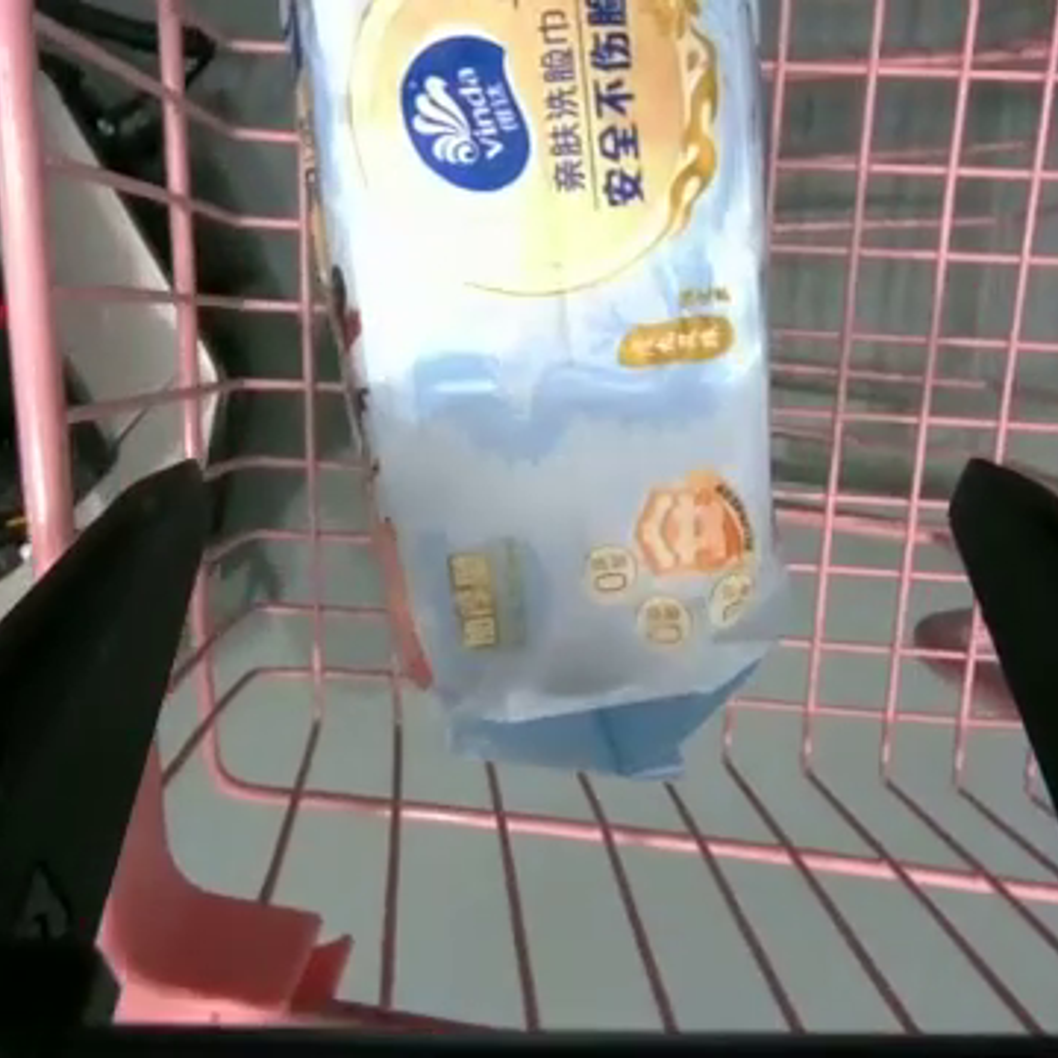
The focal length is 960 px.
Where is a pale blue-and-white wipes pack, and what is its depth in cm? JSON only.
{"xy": [548, 351], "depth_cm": 16.5}
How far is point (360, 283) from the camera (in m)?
0.166
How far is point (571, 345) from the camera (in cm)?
16.5
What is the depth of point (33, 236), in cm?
15.8
